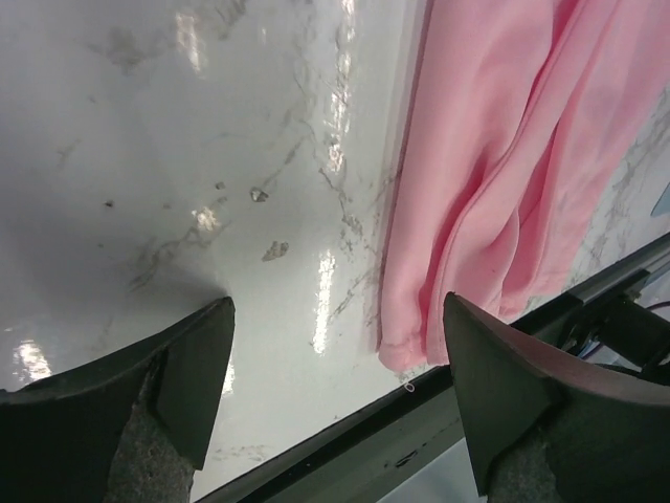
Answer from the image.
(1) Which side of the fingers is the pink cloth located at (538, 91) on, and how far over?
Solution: Right by 8.8 centimeters
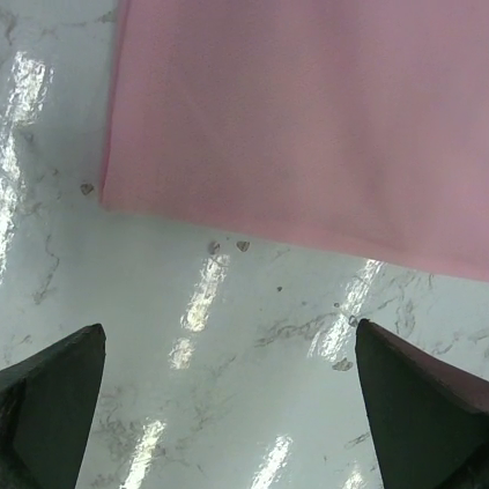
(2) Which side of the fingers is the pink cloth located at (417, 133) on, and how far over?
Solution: Right by 7.8 centimeters
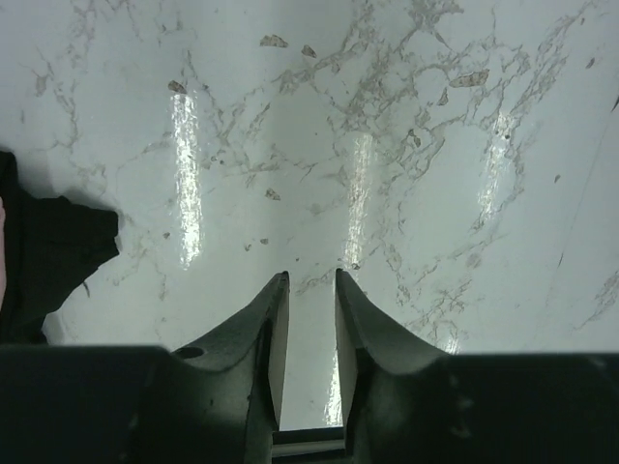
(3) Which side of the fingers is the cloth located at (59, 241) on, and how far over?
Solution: Left by 14.8 centimeters
